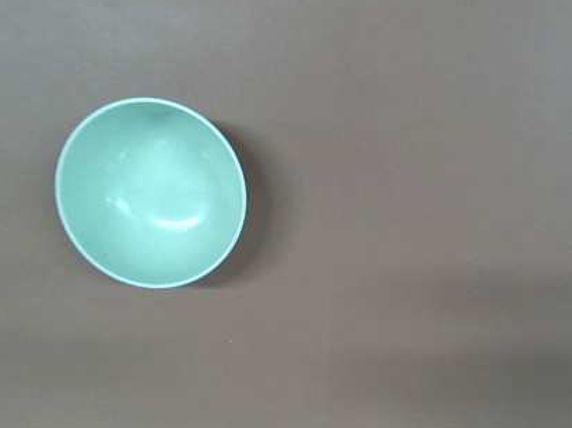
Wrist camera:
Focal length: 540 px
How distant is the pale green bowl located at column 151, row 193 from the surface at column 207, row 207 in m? 0.046
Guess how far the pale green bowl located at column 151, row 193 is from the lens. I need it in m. 0.444
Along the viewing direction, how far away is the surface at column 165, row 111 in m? 0.398
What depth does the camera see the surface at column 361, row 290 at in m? 0.445
